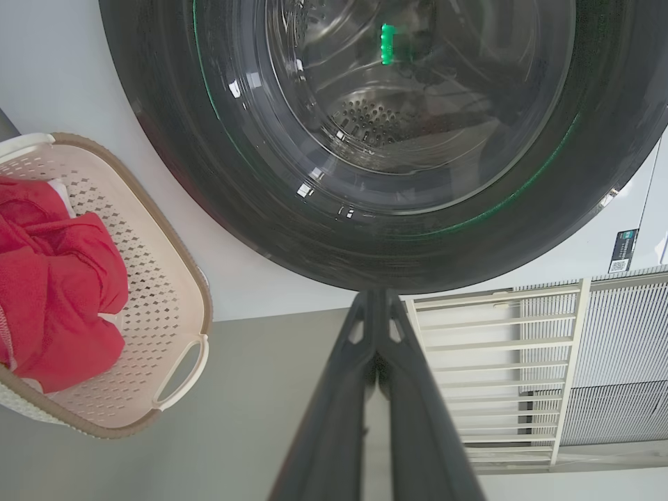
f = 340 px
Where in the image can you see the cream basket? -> column 168, row 229
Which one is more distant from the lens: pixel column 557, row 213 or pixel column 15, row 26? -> Pixel column 15, row 26.
